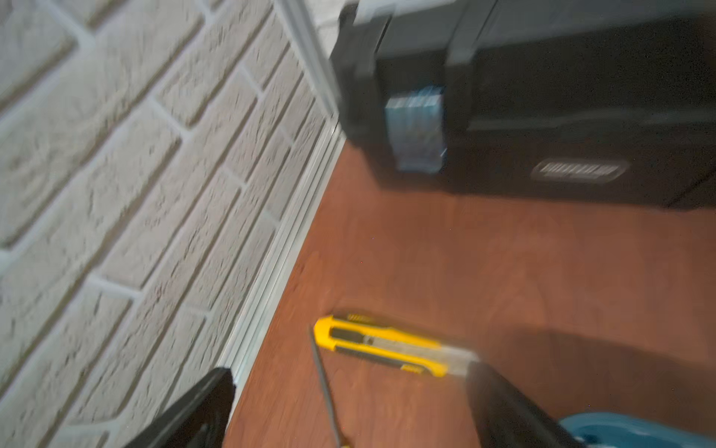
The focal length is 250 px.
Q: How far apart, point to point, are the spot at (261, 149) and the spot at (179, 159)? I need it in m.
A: 0.126 m
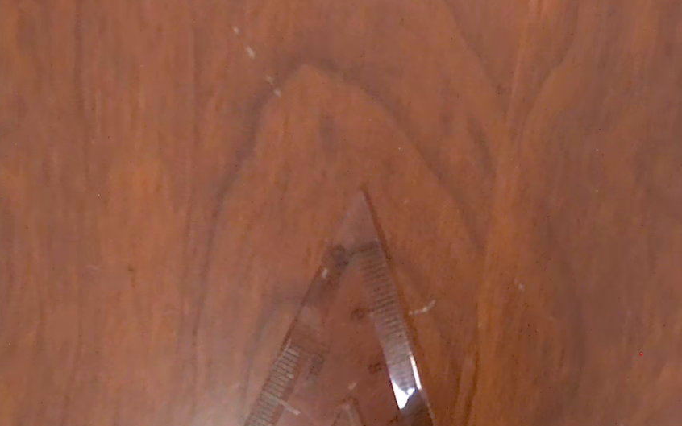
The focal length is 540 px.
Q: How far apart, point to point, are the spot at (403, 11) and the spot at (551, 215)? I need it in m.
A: 0.041 m
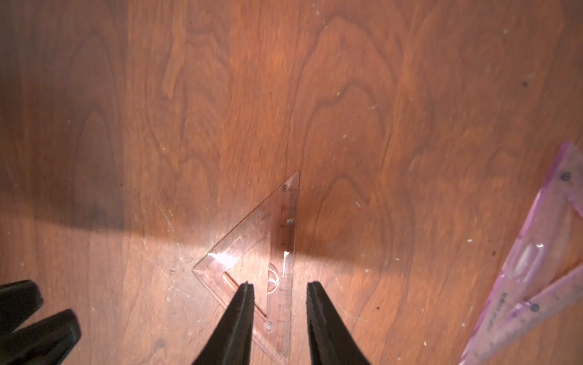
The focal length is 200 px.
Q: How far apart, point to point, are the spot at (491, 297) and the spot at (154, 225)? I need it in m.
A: 0.198 m
